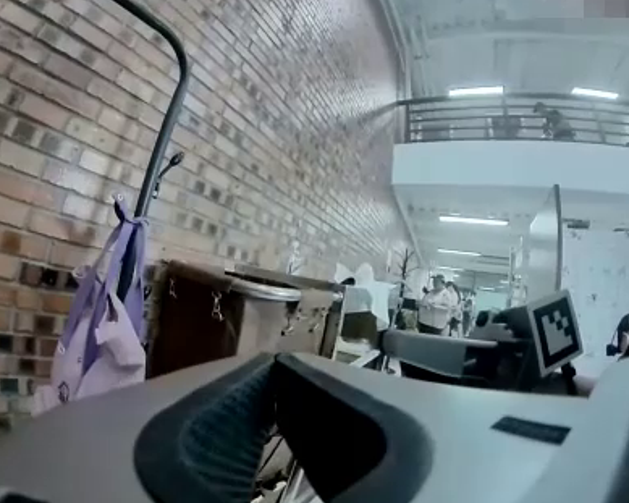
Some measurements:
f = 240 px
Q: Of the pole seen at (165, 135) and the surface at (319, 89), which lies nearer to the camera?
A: The pole seen at (165, 135).
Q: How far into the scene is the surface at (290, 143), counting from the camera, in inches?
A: 47.2 in.
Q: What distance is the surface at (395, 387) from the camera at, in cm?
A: 8.4 cm.
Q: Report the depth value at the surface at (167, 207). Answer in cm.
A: 66.5 cm.
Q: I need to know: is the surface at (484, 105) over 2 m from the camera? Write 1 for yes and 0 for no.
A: 1
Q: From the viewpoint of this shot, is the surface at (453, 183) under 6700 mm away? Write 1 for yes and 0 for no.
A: 1
